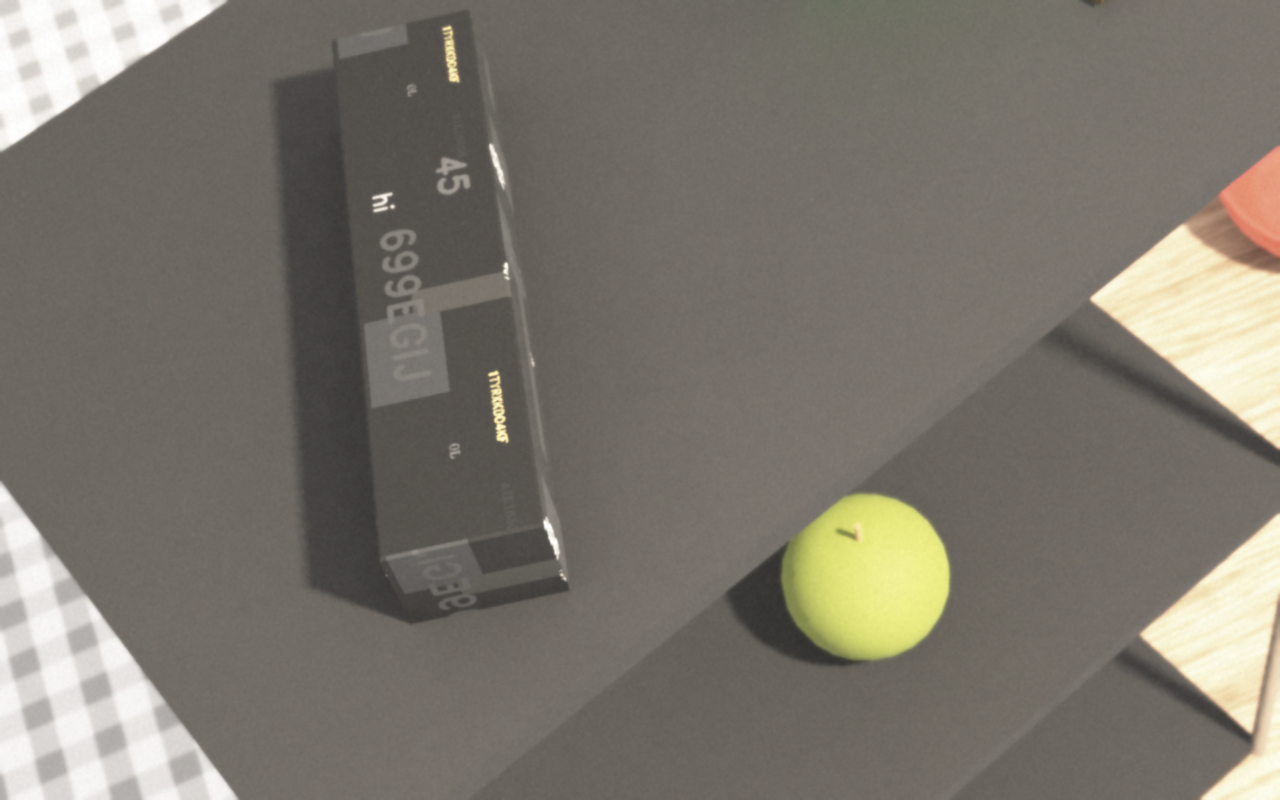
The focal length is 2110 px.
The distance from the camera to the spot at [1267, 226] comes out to 121.8 cm.
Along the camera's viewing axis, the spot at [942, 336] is 58.9 cm out.
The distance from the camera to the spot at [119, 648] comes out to 194.2 cm.
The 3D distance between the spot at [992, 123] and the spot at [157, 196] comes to 26.0 cm.
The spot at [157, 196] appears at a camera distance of 66.5 cm.
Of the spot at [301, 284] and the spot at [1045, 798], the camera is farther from the spot at [1045, 798].
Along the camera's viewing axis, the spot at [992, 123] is 62.7 cm out.
